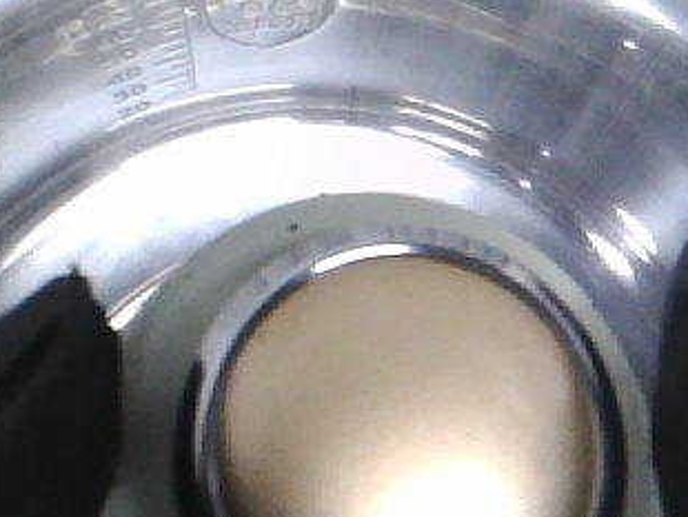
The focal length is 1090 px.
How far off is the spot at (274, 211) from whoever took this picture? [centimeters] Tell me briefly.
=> The camera sees the spot at (274, 211) at a depth of 12.4 cm.
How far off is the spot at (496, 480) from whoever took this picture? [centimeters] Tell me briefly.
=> The camera sees the spot at (496, 480) at a depth of 10.9 cm.
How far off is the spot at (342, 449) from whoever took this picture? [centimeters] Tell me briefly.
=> The camera sees the spot at (342, 449) at a depth of 10.8 cm.
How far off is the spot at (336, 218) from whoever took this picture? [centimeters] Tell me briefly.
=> The camera sees the spot at (336, 218) at a depth of 12.1 cm.
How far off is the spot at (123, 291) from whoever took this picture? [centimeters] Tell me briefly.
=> The camera sees the spot at (123, 291) at a depth of 24.6 cm.
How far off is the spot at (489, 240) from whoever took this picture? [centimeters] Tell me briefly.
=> The camera sees the spot at (489, 240) at a depth of 12.0 cm.
